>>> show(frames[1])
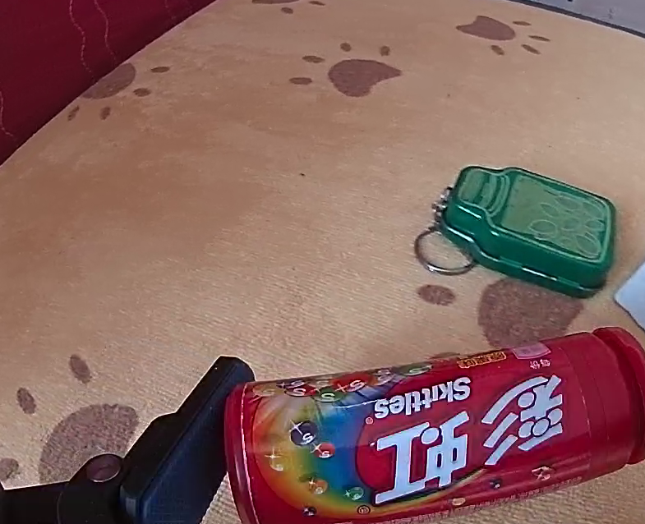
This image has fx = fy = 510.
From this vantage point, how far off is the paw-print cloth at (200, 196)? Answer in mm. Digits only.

211

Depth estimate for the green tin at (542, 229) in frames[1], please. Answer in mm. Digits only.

163

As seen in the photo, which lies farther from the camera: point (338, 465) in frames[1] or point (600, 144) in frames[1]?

point (600, 144) in frames[1]

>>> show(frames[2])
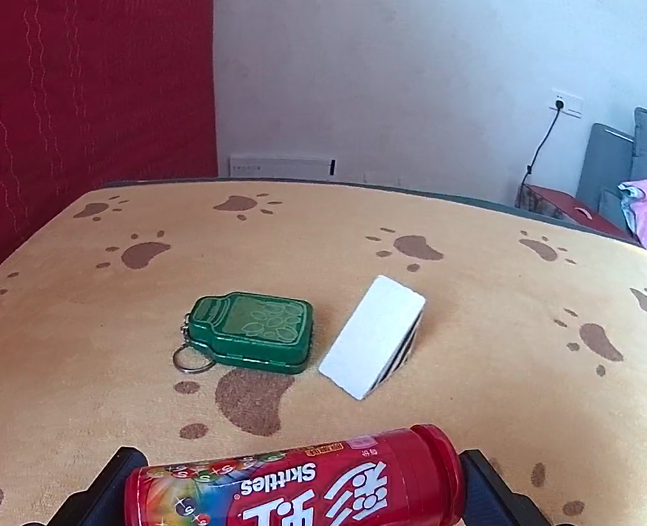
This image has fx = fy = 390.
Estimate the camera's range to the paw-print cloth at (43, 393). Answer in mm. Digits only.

162

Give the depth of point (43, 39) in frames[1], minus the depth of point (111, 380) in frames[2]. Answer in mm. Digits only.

76

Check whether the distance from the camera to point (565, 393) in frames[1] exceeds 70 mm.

yes

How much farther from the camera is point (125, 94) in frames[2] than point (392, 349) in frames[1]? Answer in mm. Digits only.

449

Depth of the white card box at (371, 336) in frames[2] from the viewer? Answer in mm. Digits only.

189

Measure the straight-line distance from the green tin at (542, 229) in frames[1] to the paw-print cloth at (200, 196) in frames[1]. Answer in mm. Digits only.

137

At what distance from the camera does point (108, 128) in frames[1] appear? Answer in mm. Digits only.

250

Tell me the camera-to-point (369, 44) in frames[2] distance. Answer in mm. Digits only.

1279

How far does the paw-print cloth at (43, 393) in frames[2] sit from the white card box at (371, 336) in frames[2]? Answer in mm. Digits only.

177

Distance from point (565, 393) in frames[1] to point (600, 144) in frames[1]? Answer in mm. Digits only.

182

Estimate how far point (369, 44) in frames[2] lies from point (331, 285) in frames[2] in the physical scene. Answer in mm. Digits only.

1321

